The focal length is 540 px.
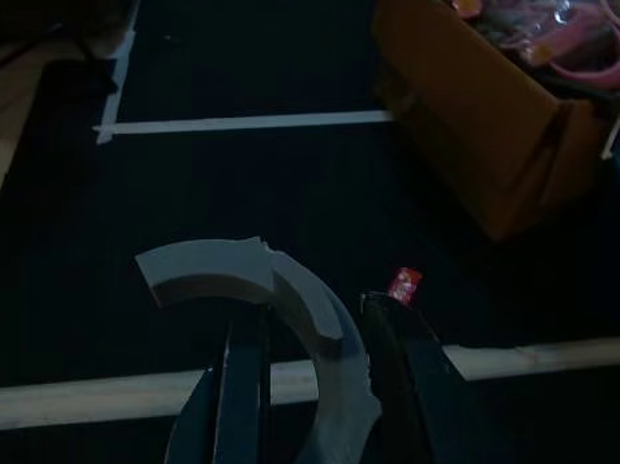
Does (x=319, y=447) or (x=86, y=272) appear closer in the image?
(x=319, y=447)

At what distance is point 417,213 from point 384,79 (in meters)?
0.334

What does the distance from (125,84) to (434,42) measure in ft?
2.512

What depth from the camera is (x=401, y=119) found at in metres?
1.206

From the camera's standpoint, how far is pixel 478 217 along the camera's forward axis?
3.405 ft

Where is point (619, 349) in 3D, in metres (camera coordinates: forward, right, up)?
(0.891, 0.488, -0.187)

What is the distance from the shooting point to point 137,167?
115.2 centimetres

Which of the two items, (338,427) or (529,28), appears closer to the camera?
(338,427)

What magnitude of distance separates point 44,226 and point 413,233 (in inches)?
28.21

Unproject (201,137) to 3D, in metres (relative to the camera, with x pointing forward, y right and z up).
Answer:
(1.211, -0.243, 0.211)

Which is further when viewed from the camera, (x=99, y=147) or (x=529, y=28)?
(x=99, y=147)

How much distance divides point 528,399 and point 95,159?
0.952m

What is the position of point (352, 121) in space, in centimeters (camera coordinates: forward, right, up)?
(124.3, 9.4, 24.9)

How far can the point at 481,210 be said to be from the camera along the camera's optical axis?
1027 mm

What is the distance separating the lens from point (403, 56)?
1.064m

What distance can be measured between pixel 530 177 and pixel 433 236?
0.217 meters

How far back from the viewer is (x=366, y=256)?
39.58 inches

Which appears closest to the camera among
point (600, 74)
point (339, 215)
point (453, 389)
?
point (453, 389)

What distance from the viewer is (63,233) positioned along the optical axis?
103.9 centimetres

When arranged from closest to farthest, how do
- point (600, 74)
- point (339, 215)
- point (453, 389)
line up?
point (453, 389)
point (600, 74)
point (339, 215)

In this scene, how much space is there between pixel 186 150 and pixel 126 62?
0.386m

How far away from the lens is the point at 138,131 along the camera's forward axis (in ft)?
4.008

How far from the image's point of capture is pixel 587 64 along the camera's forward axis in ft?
2.842
